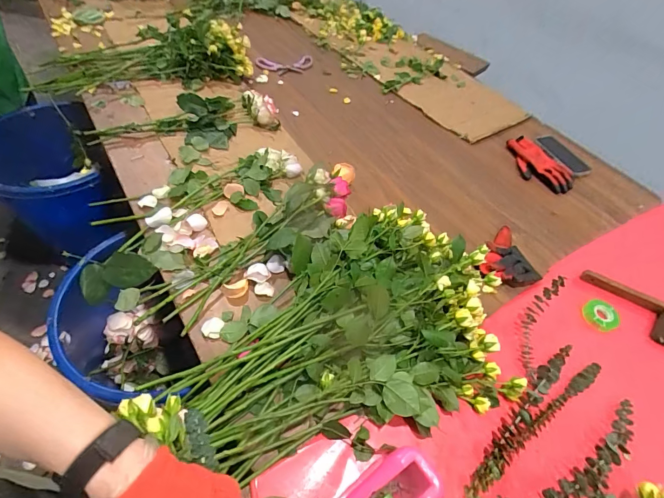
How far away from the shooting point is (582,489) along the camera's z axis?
524mm

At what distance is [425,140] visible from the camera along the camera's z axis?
40.13 inches

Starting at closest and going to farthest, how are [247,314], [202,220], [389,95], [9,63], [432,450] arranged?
1. [432,450]
2. [247,314]
3. [202,220]
4. [389,95]
5. [9,63]

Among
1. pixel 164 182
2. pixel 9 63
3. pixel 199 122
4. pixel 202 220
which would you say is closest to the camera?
pixel 202 220

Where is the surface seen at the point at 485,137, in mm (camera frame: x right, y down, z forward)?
(429, -312, 1041)

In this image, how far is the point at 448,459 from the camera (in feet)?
1.785

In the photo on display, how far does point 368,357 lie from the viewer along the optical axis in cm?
59.2

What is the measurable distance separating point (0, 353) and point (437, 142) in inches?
38.73

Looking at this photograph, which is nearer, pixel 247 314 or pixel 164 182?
pixel 247 314

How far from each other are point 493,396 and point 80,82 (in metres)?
1.404

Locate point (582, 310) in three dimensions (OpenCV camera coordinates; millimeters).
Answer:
(487, 120, 724)

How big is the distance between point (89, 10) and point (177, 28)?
58.3 cm

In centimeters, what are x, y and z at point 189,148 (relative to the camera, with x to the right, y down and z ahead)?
(-37.2, -26.2, 97.0)

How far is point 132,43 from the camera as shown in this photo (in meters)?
1.263

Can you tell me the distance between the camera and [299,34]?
5.164 feet

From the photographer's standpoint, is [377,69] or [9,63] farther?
[9,63]

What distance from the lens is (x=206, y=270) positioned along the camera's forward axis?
71.6cm

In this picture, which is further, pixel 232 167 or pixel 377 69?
pixel 377 69

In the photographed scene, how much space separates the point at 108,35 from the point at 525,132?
1.511 m

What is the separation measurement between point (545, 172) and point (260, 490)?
3.119 ft

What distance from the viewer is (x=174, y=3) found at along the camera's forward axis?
5.949 ft

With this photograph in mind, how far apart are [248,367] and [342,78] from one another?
1.045 meters

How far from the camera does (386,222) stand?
72.4 cm
